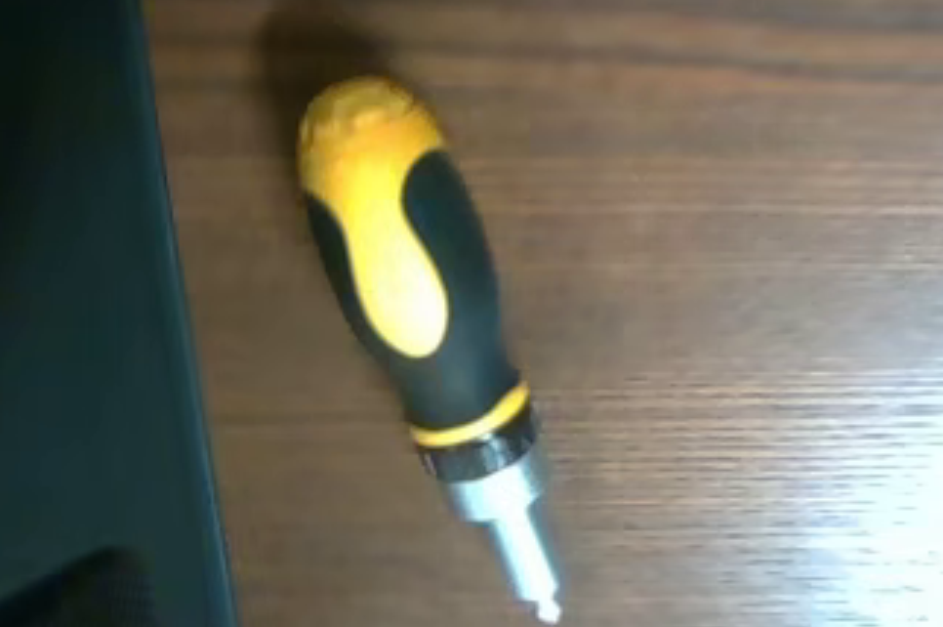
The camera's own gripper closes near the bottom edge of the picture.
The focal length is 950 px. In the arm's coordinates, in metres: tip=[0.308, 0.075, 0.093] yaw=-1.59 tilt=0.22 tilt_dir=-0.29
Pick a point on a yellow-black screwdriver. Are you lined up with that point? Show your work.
Yellow-black screwdriver: pixel (399, 232)
Where the gripper would land: (587, 309)
Offset right in the image ≈ -0.033 m
Offset up in the image ≈ 0.022 m
Image right, in the arm's axes = (cos(yaw), sin(yaw)) = (cos(-1.59), sin(-1.59)) = (-0.019, -1.000)
Image up, in the arm's axes = (-sin(yaw), cos(yaw)) = (1.000, -0.019)
Move = offset right × image right + offset up × image up = -0.033 × (-0.019, -1.000) + 0.022 × (1.000, -0.019) = (0.023, 0.033) m
Target = tip + move = (0.308, 0.075) + (0.023, 0.033) = (0.331, 0.108) m
Distance to move = √(0.023² + 0.033²) = 0.040 m
Lined up (within 0.02 m)? 0.040 ≥ 0.02, so no
